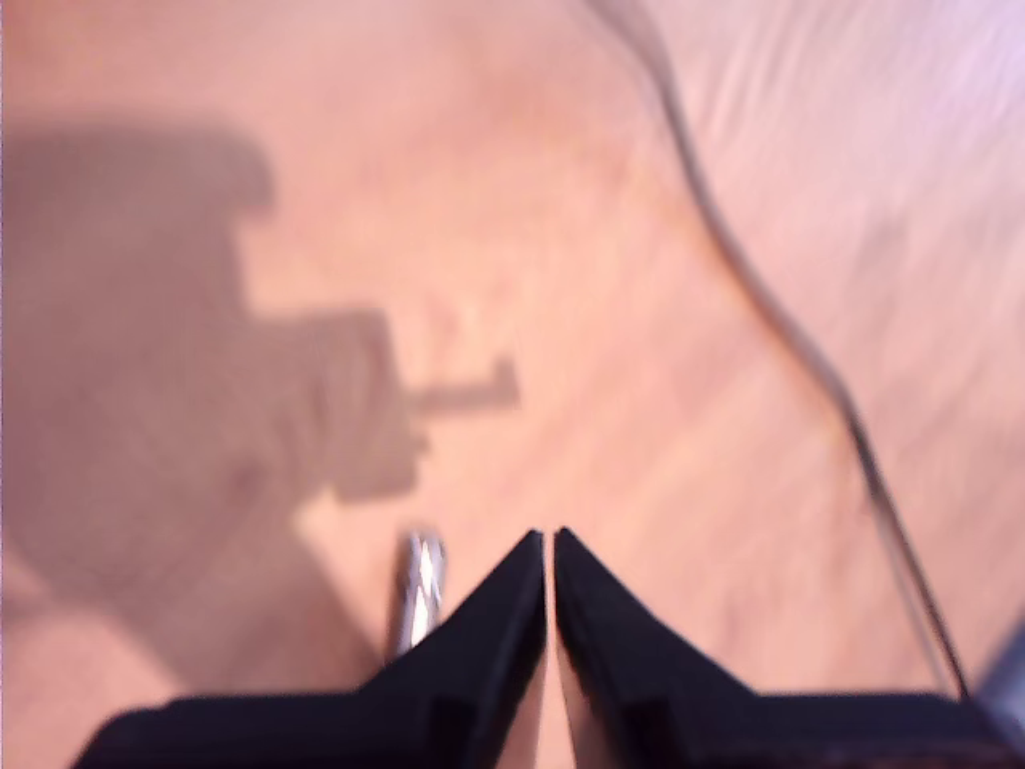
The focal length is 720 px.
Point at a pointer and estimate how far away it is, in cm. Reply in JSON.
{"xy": [420, 590], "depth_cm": 27.8}
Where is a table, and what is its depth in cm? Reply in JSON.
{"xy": [641, 209], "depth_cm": 31.4}
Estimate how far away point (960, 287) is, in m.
0.357
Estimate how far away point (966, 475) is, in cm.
35.2
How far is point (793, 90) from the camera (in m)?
0.337
